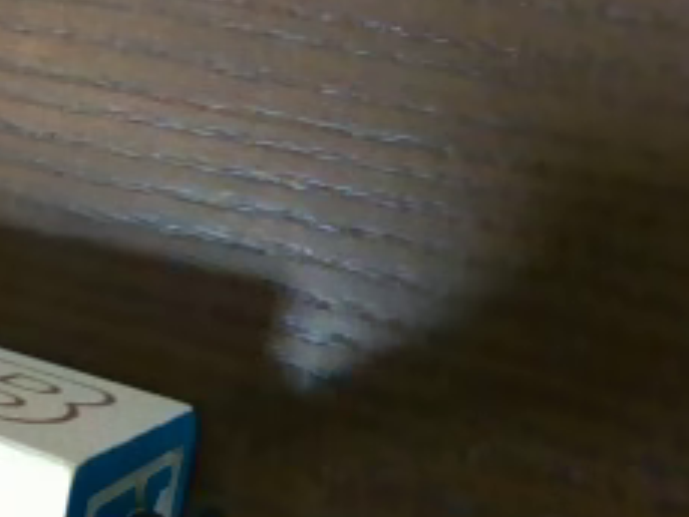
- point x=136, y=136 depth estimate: 0.108 m
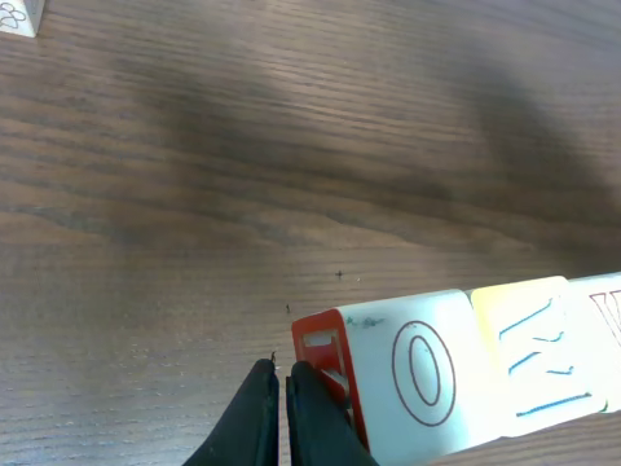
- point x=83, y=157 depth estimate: 0.208 m
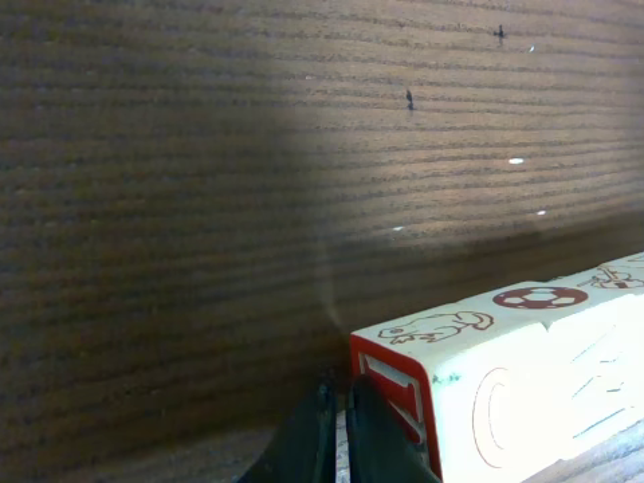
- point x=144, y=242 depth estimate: 0.083 m
